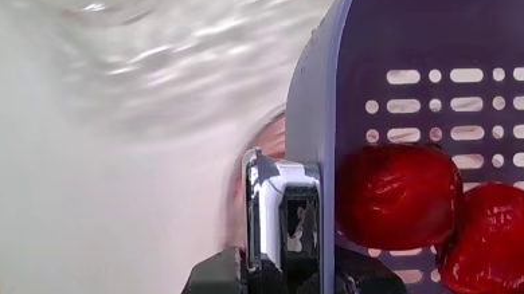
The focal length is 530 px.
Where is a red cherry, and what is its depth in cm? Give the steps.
Pixel: (399, 191)
Edge pixels: (399, 145), (399, 249)
Apparent span = 249 - 145 = 104 px
Physical span ≈ 2.1 cm
Distance from the camera = focal length · physical span / apparent span = 530 · 2.1 / 104 = 10.7 cm
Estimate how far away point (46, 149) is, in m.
0.238
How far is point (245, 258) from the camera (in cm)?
8.4
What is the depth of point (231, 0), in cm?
25.3
